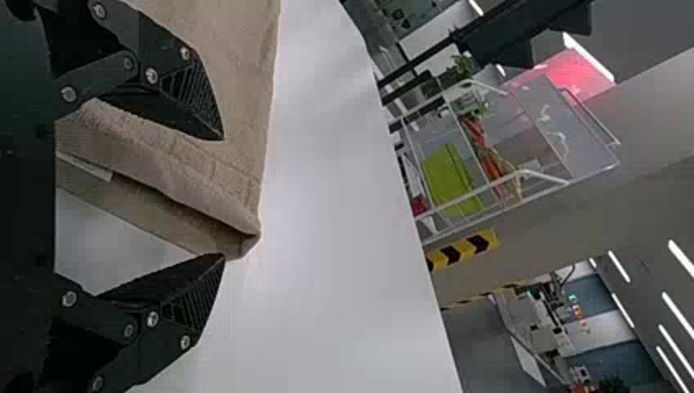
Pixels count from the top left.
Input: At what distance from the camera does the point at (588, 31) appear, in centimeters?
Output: 209.4 centimeters.
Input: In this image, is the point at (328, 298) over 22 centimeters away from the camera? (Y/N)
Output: Y.
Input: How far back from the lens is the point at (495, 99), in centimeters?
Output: 229.9 centimeters.
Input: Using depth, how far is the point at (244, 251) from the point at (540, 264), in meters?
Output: 2.694 meters.
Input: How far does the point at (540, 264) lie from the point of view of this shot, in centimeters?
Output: 249.5 centimeters.
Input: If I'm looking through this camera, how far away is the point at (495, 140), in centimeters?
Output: 254.3 centimeters.
